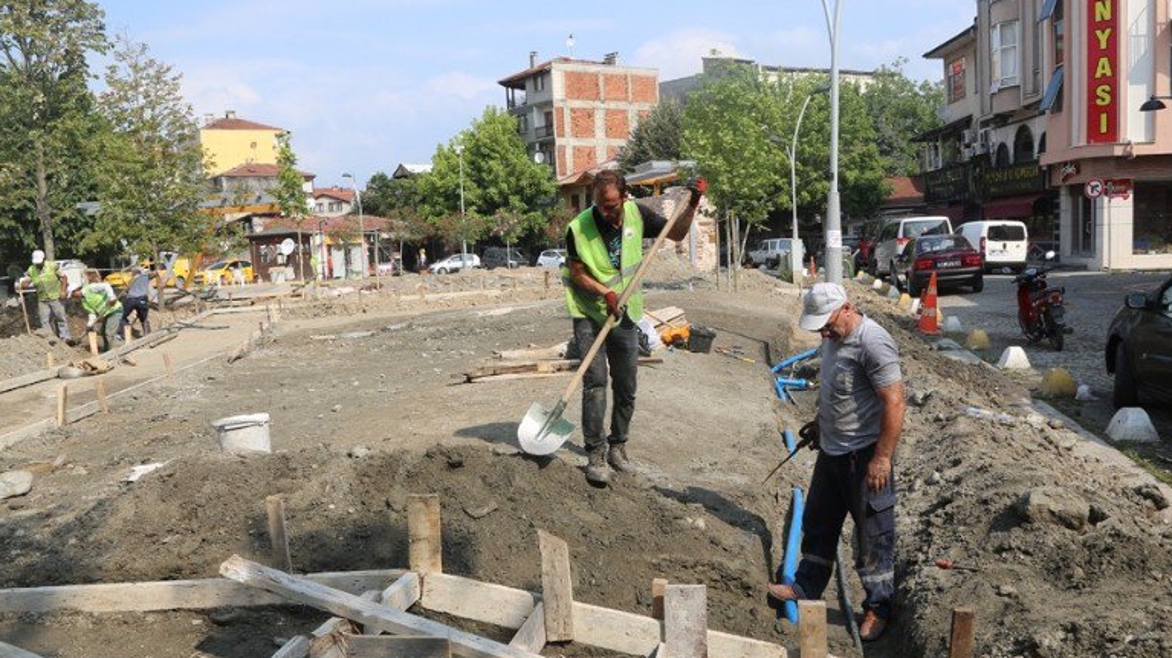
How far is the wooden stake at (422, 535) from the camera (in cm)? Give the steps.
Opposite edges: (423, 494), (425, 577)
Physical size ≈ 37.5 cm
Size in pixels = √((425 - 423)² + (577 - 494)²) = 83 px
Focal length ≈ 1100 px
Depth = focal length × physical size / size in pixels = 1100 × 37.5 / 83 = 497.0 cm
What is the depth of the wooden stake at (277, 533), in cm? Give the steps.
Opposite edges: (274, 494), (283, 571)
Physical size ≈ 36.8 cm
Size in pixels = √((283 - 274)² + (571 - 494)²) = 78 px
Depth = focal length × physical size / size in pixels = 1100 × 36.8 / 78 = 519.0 cm
